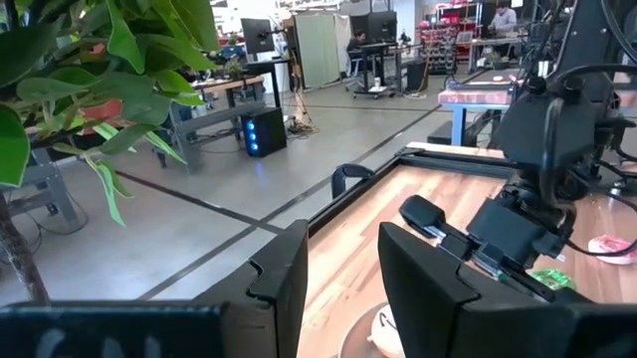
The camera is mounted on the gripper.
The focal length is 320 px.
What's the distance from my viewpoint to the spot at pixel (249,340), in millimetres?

39mm

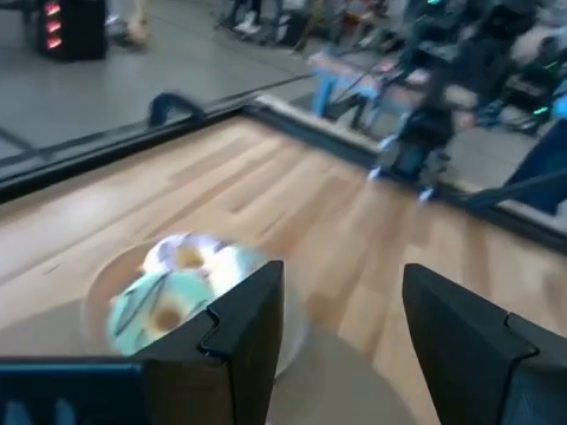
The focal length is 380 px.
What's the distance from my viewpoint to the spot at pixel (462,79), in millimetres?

470mm

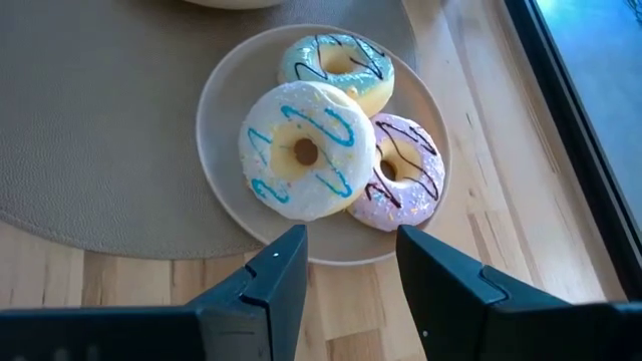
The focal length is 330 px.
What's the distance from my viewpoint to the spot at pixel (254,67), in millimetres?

242mm

